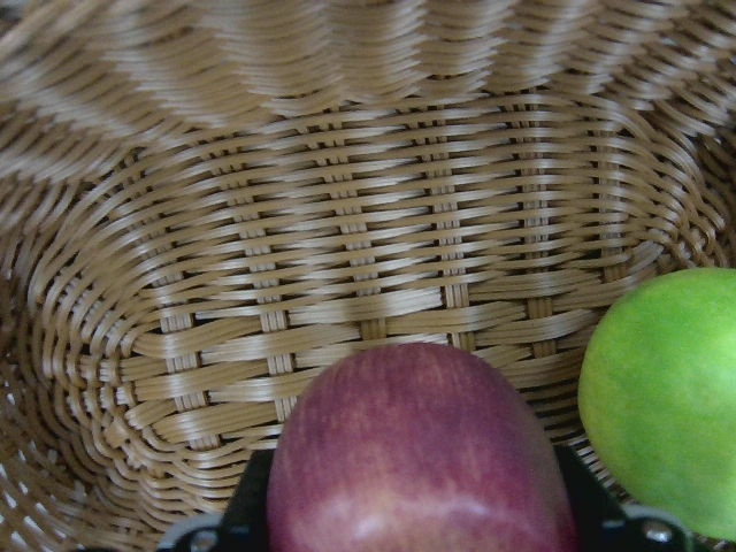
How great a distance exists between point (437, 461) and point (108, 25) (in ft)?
0.368

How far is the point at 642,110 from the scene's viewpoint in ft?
0.593

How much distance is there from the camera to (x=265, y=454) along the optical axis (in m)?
0.147

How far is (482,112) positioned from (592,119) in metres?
0.039

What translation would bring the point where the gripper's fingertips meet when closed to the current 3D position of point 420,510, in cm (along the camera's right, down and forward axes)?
(-0.2, -1.3, -5.9)

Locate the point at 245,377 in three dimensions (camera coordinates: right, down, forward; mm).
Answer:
(-43, 35, 186)

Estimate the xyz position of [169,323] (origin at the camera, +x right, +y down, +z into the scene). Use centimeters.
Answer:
(-6.7, 1.6, 17.8)

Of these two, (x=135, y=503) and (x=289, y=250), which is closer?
(x=289, y=250)

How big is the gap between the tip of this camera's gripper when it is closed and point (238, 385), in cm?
6.6

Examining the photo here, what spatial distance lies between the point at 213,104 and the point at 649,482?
16.5 centimetres

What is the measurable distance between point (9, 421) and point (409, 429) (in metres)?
0.144

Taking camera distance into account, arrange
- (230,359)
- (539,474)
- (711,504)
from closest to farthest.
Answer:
1. (539,474)
2. (711,504)
3. (230,359)

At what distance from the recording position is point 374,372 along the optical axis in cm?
13.0

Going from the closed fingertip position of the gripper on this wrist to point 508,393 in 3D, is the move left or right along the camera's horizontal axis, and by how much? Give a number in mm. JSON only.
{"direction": "right", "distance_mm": 23}

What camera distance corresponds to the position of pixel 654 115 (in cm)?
18.1

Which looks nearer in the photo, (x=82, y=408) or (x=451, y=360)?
(x=451, y=360)

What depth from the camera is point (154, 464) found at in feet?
0.631

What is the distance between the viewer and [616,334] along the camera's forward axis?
0.537ft

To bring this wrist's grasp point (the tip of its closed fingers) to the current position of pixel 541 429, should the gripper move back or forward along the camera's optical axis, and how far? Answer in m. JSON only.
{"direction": "back", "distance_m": 0.026}

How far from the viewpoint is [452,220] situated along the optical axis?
177 mm

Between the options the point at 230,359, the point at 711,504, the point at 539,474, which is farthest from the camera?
the point at 230,359

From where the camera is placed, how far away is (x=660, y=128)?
0.602 ft

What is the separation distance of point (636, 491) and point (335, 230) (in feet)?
0.402

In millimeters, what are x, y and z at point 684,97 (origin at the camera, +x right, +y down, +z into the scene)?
(100, -57, 170)

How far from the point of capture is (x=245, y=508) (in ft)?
0.402

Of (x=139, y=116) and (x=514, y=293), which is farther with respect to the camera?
(x=514, y=293)
